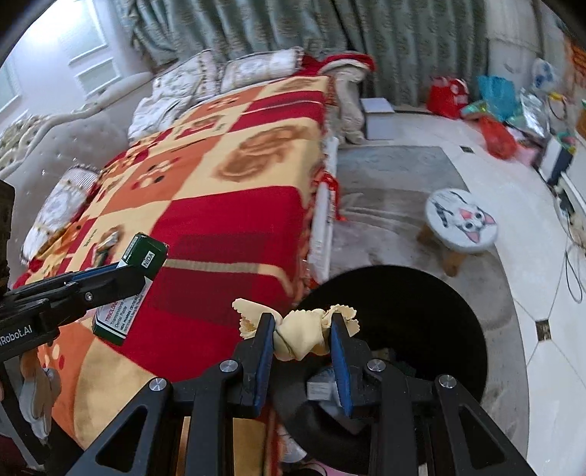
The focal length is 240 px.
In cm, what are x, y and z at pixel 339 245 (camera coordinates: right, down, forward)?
(16.7, 2.5, 84.6)

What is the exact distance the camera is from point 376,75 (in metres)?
1.567

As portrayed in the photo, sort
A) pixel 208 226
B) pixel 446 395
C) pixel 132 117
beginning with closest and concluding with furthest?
pixel 446 395, pixel 208 226, pixel 132 117

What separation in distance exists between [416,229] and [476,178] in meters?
0.578

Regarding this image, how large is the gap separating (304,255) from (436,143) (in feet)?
4.521

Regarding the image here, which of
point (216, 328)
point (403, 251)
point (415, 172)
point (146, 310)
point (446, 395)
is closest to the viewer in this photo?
point (446, 395)

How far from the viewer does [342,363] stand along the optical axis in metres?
0.080

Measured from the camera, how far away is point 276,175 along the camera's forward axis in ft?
1.153

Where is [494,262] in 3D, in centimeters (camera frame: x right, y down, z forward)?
(74.8, 6.7, 64.3)

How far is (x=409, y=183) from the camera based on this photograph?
0.987 metres

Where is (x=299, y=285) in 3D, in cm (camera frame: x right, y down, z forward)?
(0.8, 5.7, 28.1)

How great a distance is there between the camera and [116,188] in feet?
1.884

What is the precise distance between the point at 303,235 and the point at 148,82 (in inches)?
93.61

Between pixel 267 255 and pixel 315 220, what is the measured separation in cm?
31.4

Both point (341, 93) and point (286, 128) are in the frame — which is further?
point (341, 93)

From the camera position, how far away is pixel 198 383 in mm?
64

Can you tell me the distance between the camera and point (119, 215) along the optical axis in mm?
438

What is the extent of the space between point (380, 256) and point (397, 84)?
5.478 ft

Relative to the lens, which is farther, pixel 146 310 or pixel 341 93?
pixel 341 93

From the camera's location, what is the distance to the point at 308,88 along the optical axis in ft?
2.286

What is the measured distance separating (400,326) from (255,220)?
9.21 inches

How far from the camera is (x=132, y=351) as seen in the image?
20.5 centimetres
